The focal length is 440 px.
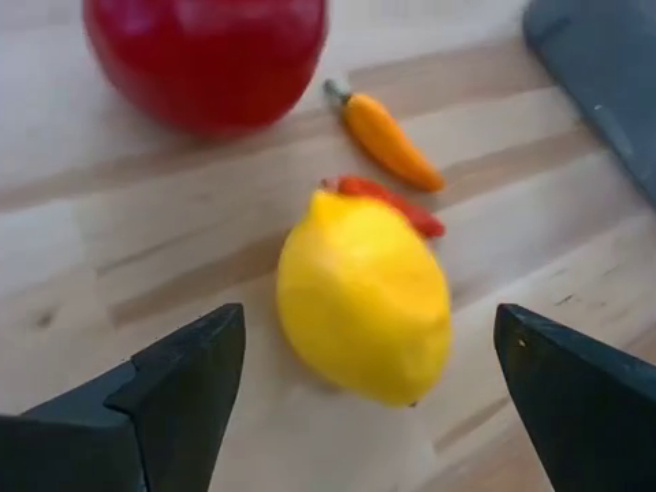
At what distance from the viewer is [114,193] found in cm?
14.3

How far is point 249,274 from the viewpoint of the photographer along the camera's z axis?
15.6cm

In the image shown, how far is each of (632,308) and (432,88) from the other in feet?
0.535

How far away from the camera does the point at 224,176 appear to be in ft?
0.521

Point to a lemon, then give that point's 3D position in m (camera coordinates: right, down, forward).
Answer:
(362, 302), at (0.009, 0.015, 0.120)

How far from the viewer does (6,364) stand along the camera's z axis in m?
0.122

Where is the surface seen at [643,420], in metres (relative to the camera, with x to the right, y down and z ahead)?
(0.045, 0.025, 0.061)

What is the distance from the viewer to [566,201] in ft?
0.768

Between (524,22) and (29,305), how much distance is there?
272 mm

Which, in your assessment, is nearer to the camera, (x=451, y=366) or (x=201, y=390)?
(x=201, y=390)

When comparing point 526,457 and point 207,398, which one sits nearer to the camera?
point 207,398

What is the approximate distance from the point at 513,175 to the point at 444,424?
125 mm

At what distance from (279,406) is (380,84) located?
14.1 cm

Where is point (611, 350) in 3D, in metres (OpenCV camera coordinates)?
(0.051, 0.019, 0.078)

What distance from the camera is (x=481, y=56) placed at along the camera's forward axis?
230 millimetres

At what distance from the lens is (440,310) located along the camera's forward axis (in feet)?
0.427

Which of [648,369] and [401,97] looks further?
[401,97]

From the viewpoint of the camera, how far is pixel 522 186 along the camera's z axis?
222 millimetres
